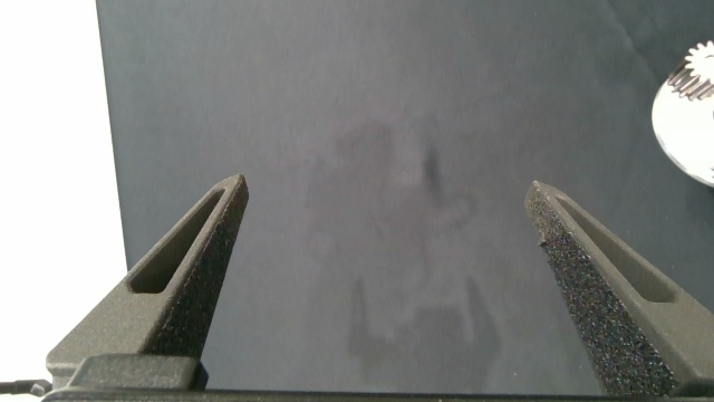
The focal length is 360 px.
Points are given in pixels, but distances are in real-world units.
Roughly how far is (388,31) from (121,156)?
0.355 m

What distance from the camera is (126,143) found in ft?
1.443

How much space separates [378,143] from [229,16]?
0.273 metres

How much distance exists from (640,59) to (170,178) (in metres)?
0.520

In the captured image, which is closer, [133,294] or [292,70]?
[133,294]

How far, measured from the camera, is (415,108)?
391 millimetres

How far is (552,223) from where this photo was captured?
0.109 meters

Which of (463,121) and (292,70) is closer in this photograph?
(463,121)

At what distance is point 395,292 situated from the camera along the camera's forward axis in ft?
1.131

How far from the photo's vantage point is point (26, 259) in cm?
42.1

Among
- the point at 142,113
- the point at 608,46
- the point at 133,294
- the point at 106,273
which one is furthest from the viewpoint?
the point at 142,113

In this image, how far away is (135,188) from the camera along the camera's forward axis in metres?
0.421

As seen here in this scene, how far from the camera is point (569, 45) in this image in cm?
38.0

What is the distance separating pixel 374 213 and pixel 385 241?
0.101ft

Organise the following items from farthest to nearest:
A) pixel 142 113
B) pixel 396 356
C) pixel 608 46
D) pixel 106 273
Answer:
1. pixel 142 113
2. pixel 106 273
3. pixel 608 46
4. pixel 396 356

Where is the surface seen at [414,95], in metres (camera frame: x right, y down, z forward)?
(0.063, -0.115, 0.395)

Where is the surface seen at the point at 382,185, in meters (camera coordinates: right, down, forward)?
(0.026, -0.015, 0.374)

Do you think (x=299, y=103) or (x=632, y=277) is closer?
(x=632, y=277)

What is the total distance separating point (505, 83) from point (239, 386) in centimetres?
40.8

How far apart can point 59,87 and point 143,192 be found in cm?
21.7

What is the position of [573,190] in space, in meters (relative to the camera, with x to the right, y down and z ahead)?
(0.206, -0.010, 0.341)

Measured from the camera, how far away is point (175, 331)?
7.5 centimetres

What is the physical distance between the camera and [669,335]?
70mm
